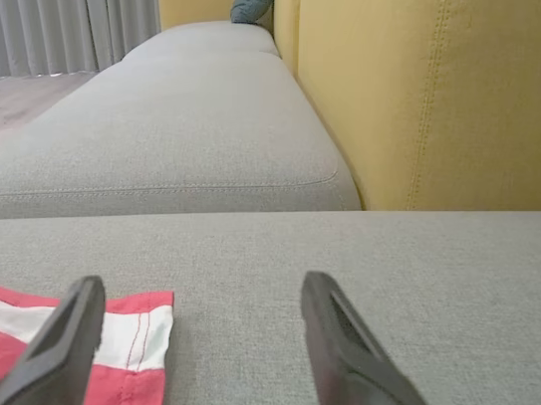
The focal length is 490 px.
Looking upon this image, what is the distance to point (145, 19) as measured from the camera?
11.830 ft

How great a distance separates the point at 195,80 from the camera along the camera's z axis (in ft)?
3.491

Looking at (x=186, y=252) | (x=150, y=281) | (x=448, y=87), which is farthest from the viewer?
(x=448, y=87)

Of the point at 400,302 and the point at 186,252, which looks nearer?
the point at 400,302

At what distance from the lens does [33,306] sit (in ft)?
0.731

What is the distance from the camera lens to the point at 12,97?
2921 mm

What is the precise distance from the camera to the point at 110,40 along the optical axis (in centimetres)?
362.8

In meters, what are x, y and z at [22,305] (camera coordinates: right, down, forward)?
(-0.119, 0.050, 0.220)

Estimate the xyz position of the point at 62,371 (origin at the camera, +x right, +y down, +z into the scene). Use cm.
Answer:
(-3.5, 2.8, 7.6)

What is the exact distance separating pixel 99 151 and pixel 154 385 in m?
0.513

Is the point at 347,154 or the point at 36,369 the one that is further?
the point at 347,154

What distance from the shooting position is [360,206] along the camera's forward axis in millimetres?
669

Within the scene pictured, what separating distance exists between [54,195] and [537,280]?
20.33 inches

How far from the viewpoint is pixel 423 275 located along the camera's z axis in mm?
329

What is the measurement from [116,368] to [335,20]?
868 millimetres

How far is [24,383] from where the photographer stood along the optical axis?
0.072 m

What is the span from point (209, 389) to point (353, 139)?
0.558 metres

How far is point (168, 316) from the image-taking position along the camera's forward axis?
24.0cm

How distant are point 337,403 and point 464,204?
1.725ft

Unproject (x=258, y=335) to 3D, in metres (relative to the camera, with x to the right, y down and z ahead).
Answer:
(-0.006, 0.072, 0.261)

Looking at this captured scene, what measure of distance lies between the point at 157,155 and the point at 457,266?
0.422 m

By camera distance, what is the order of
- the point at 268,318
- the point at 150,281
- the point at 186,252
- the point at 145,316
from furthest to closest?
1. the point at 186,252
2. the point at 150,281
3. the point at 268,318
4. the point at 145,316

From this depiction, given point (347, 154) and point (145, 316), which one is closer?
point (145, 316)
